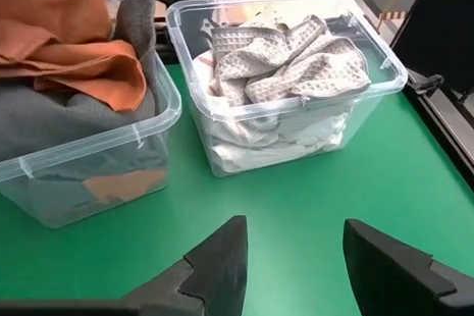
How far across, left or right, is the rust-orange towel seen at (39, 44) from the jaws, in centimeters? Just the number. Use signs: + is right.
-20.5
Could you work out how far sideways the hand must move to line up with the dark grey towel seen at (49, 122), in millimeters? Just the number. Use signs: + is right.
-192
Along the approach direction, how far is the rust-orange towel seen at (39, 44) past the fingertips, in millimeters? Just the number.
203
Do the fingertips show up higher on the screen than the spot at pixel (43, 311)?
yes
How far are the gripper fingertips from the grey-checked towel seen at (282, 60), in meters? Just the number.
0.314
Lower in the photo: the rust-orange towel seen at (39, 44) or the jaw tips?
the jaw tips
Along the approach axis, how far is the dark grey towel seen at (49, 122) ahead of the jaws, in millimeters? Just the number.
173
